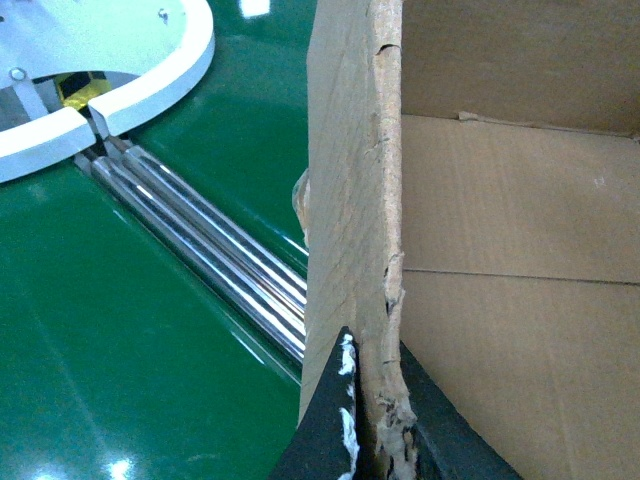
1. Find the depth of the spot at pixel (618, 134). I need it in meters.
0.371 m.
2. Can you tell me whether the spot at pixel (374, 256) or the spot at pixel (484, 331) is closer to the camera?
The spot at pixel (374, 256).
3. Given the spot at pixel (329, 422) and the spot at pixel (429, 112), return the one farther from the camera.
The spot at pixel (429, 112).
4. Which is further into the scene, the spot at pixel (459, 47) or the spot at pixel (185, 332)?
The spot at pixel (185, 332).
